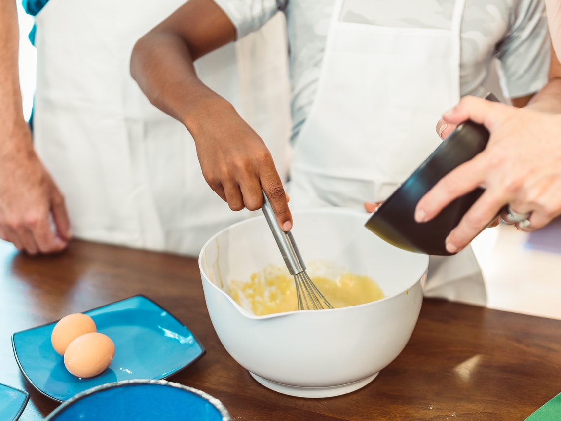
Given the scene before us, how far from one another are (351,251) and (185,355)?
33 cm

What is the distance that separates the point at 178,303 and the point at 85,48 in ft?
2.23

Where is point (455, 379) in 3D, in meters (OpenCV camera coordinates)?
(0.23, 0.22, 0.72)

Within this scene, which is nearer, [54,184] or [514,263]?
[54,184]

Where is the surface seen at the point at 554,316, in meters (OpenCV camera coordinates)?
(1.10, 0.42, 2.17)

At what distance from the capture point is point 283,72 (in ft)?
4.63

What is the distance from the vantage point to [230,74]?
50.1 inches

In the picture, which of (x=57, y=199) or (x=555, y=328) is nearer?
(x=555, y=328)

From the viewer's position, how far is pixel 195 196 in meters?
1.37

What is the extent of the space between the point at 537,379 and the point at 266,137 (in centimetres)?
89

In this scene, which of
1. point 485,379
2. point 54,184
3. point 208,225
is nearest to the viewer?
point 485,379

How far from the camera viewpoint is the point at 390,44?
101cm

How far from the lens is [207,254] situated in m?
0.78

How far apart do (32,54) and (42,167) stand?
1.54 feet

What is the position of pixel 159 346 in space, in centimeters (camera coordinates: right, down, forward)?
(-17, 19, 77)

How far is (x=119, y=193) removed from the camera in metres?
1.35

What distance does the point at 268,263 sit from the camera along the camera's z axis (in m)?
0.92

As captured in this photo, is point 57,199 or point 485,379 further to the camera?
point 57,199

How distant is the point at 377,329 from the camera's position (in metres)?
0.62

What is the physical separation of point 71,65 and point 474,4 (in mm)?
884

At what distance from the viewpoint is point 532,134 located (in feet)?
1.82

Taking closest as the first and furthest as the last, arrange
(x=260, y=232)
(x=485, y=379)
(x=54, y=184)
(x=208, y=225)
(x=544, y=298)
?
1. (x=485, y=379)
2. (x=260, y=232)
3. (x=54, y=184)
4. (x=208, y=225)
5. (x=544, y=298)

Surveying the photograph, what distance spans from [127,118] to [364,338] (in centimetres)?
89
